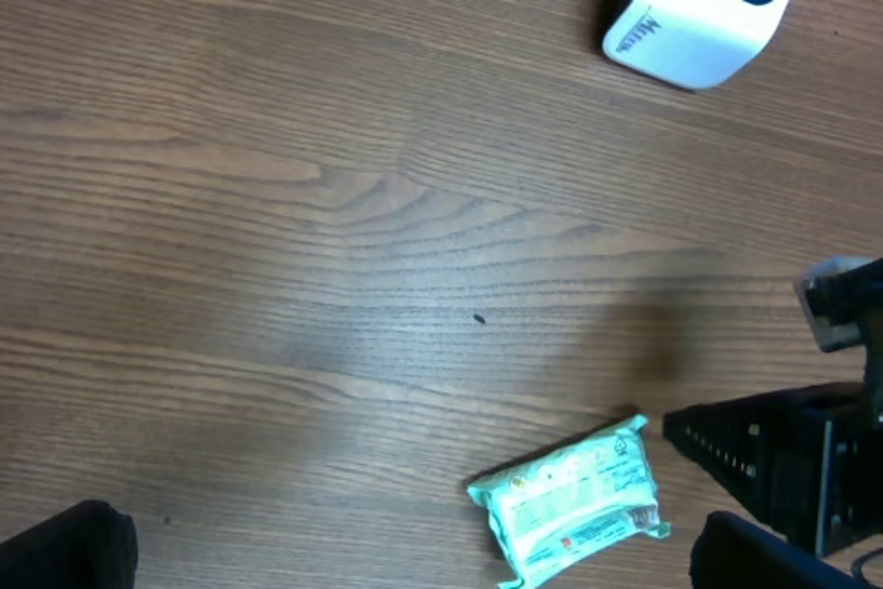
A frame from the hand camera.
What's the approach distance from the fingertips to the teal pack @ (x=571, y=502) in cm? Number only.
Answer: 21.0
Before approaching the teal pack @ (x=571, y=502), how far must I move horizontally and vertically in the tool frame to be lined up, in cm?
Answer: 10.0 to the right / 18.4 down
